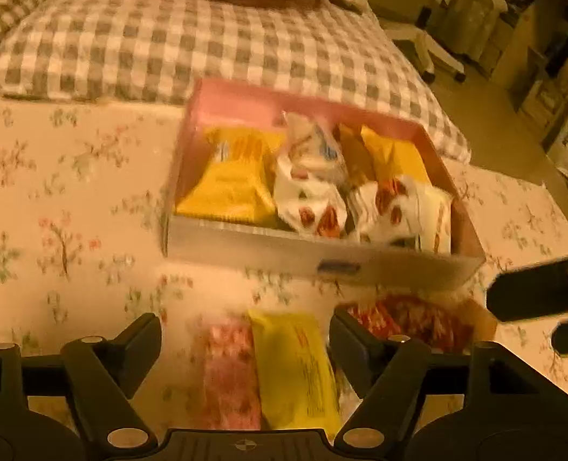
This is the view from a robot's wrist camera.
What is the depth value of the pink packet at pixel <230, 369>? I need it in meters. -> 0.211m
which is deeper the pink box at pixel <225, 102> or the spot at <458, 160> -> The spot at <458, 160>
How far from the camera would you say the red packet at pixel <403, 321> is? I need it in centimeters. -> 26.2cm
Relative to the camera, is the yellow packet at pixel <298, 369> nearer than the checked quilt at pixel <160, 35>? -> Yes
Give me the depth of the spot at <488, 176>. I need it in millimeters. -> 491mm
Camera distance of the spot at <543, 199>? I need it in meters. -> 0.512m
